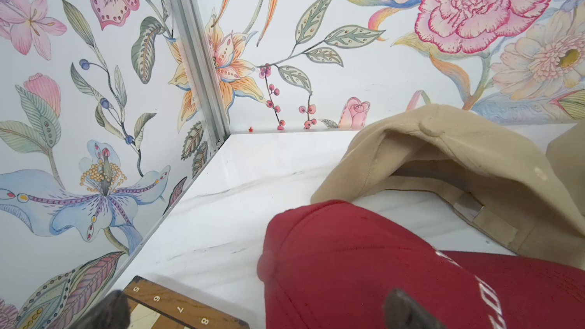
**What move in the plane at right angles to the fingers makes the tool tip face the dark red cap at (543, 317) head-on?**
0.166 m to the right, then 0.059 m down.

**Could you work out how far sideways the hand has to go to line up with the tan cap at (480, 162)?**
0.146 m to the right.

**Would moving the gripper 0.12 m in its pointing direction leave it still before the tan cap at (480, 162)? True or false?**
False.

**Please report the distance between the lens and the dark red cap at (543, 317).**
0.153 m.

